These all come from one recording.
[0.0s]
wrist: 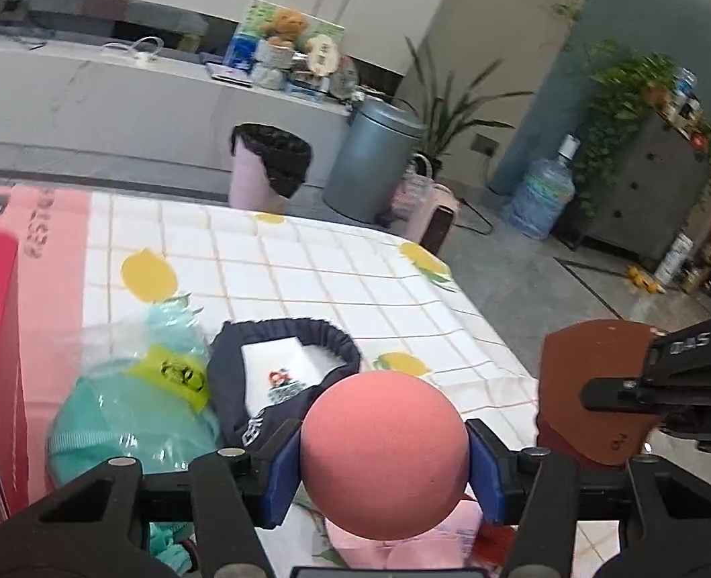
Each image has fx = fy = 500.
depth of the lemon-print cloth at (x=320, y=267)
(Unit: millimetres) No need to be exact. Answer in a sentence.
Along the camera's viewing axis, the lemon-print cloth at (x=320, y=267) is 496 mm out.
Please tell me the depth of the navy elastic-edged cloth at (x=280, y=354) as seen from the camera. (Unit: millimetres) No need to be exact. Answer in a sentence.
The estimated depth of the navy elastic-edged cloth at (x=280, y=354) from the camera is 341 mm.
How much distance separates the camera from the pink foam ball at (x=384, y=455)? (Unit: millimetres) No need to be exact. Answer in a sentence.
The camera sees the pink foam ball at (x=384, y=455) at a depth of 120 mm.
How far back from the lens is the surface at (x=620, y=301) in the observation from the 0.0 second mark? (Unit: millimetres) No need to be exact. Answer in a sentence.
Looking through the camera, the surface at (x=620, y=301) in the observation from the 0.0 second mark is about 2254 mm away.
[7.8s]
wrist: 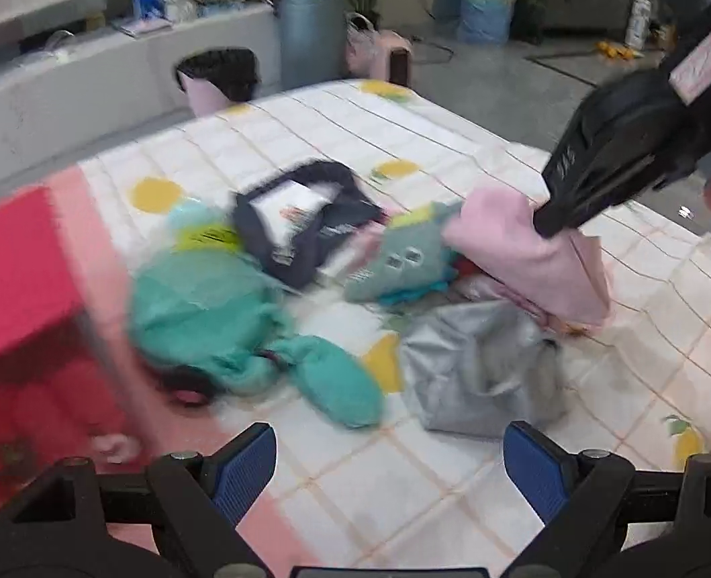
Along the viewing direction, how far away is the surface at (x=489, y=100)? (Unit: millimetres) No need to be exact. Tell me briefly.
The surface at (x=489, y=100) is at a depth of 1688 mm.
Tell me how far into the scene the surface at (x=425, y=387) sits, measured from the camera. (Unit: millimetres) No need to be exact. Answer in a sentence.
The range from the camera to the surface at (x=425, y=387) is 257 mm.
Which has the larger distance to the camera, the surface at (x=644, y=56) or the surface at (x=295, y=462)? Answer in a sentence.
Comparing the surface at (x=644, y=56) with the surface at (x=295, y=462), the object at greater depth is the surface at (x=644, y=56).
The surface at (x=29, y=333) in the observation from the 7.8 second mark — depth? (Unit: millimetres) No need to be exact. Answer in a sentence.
The surface at (x=29, y=333) in the observation from the 7.8 second mark has a depth from the camera of 146 mm.
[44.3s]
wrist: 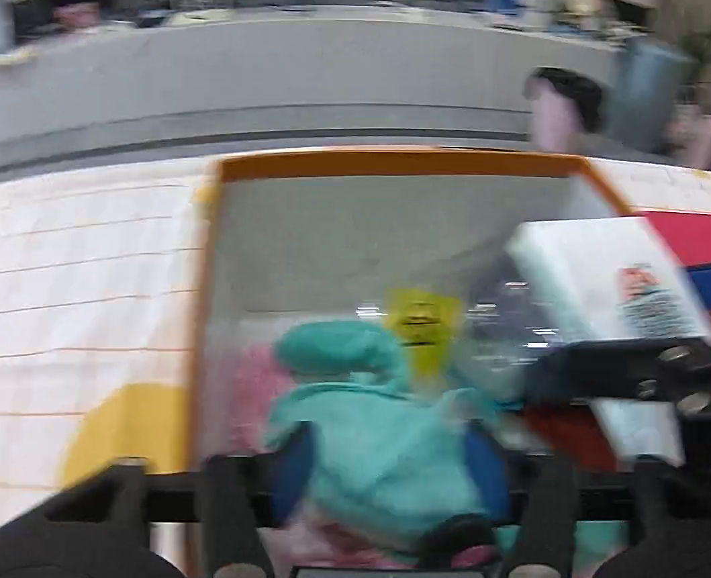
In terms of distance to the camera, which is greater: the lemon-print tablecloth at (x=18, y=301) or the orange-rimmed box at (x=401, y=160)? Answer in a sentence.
As for the lemon-print tablecloth at (x=18, y=301) and the orange-rimmed box at (x=401, y=160), the farther away is the lemon-print tablecloth.
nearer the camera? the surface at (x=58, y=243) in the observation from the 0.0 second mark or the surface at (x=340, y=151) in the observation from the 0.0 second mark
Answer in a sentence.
Of the surface at (x=58, y=243) in the observation from the 0.0 second mark and the surface at (x=340, y=151) in the observation from the 0.0 second mark, nearest the camera position is the surface at (x=58, y=243) in the observation from the 0.0 second mark.
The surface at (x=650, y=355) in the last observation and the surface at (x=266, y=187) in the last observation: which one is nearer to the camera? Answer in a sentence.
Of the surface at (x=650, y=355) in the last observation and the surface at (x=266, y=187) in the last observation, the shallower in depth is the surface at (x=650, y=355) in the last observation.
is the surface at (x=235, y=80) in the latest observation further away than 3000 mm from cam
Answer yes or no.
no
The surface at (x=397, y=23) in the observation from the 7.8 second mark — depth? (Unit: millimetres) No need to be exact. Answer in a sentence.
From the lens, the surface at (x=397, y=23) in the observation from the 7.8 second mark is about 2215 mm away.
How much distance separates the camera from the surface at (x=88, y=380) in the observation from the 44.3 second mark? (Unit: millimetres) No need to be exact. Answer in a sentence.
By my estimate, the surface at (x=88, y=380) in the observation from the 44.3 second mark is 276 mm from the camera.
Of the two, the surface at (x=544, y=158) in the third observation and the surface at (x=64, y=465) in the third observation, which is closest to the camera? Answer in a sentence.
Comparing the surface at (x=544, y=158) in the third observation with the surface at (x=64, y=465) in the third observation, the nearer to the camera is the surface at (x=64, y=465) in the third observation.
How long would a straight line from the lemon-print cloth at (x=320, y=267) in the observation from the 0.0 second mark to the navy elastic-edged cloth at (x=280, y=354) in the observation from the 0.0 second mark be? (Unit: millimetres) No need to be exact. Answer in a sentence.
The lemon-print cloth at (x=320, y=267) in the observation from the 0.0 second mark and the navy elastic-edged cloth at (x=280, y=354) in the observation from the 0.0 second mark sit about 169 mm from each other.
